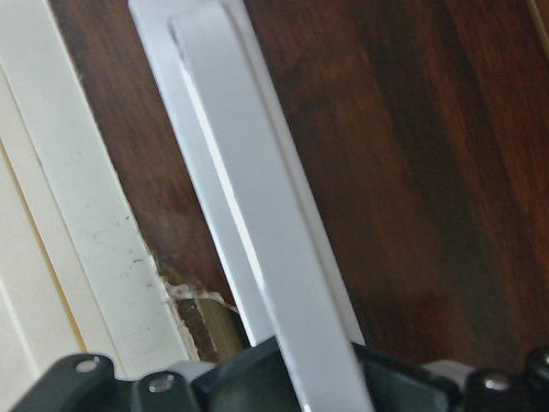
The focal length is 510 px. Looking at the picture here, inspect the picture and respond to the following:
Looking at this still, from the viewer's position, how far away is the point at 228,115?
0.12 meters

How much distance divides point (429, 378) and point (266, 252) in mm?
44

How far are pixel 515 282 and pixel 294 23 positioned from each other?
147 millimetres

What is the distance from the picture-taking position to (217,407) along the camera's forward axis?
8.9cm

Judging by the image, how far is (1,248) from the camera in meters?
0.21

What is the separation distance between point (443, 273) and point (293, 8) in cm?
12.9

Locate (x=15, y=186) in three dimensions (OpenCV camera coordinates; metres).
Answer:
(-0.106, -0.008, 0.209)

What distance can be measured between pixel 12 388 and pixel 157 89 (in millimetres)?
137

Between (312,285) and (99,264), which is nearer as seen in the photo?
(312,285)

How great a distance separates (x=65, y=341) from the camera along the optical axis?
0.21 meters

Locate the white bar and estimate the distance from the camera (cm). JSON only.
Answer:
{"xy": [259, 230], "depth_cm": 12.1}

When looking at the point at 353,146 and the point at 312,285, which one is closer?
the point at 312,285

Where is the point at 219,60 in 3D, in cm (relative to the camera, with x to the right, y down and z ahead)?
(-1.3, -3.5, 12.4)

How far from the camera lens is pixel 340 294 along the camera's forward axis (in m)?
0.15

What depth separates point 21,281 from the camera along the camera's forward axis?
211 mm

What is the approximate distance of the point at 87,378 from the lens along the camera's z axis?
0.345ft

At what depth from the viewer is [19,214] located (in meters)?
0.21

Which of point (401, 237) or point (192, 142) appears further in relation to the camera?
point (401, 237)
